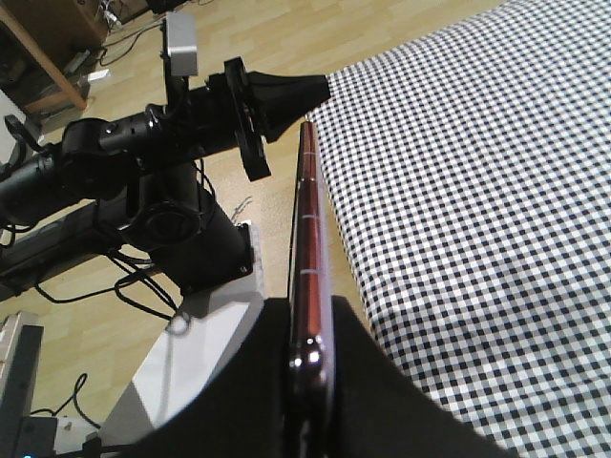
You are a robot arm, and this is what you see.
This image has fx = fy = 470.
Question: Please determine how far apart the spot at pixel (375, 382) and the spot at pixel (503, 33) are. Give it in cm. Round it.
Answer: 123

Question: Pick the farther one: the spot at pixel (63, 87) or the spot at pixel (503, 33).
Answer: spot at pixel (63, 87)

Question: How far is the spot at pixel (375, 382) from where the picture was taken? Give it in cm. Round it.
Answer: 8

